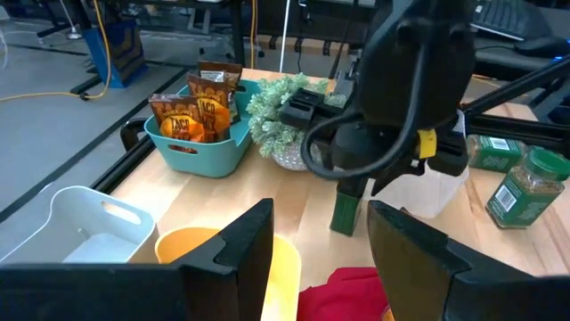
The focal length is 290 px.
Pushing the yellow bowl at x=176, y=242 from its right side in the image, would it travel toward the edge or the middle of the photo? the edge
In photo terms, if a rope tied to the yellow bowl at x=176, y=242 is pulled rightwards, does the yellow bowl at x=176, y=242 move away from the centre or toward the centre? toward the centre
